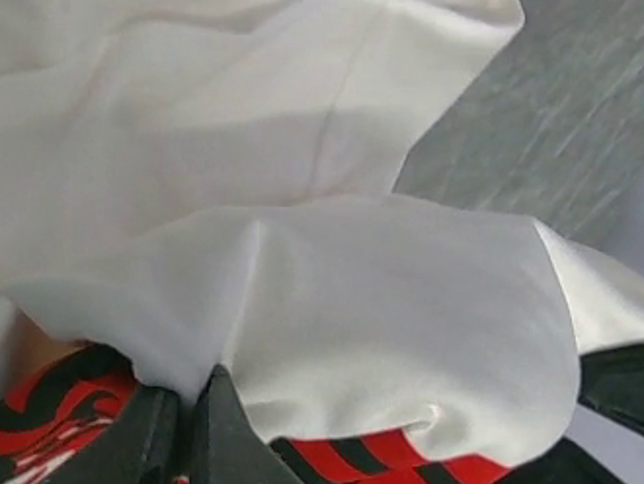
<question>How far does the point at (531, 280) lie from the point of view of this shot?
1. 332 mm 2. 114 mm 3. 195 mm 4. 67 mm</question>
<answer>3</answer>
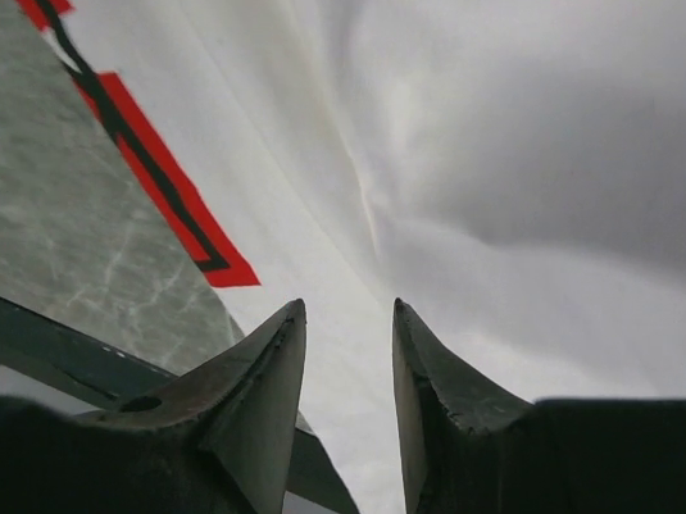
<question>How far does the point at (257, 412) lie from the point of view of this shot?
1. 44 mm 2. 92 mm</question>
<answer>2</answer>
